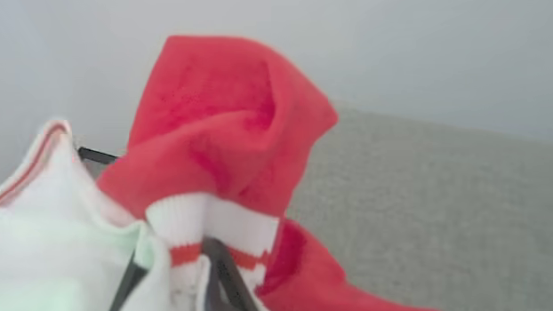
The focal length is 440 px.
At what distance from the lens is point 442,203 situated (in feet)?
0.93

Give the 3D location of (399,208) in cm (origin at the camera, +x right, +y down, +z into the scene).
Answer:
(7.2, 3.2, 28.2)

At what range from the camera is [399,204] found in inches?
11.18

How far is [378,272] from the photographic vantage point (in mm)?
250

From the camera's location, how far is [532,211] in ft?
0.92

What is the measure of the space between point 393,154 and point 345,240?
0.08 m

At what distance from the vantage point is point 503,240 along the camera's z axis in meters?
0.26

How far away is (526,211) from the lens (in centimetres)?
28.0

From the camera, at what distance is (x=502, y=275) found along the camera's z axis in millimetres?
248

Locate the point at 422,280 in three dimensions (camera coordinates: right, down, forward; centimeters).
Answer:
(7.6, 6.6, 24.6)

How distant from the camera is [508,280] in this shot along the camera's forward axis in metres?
0.25

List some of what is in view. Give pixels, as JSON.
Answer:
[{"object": "garment", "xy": [230, 119]}]
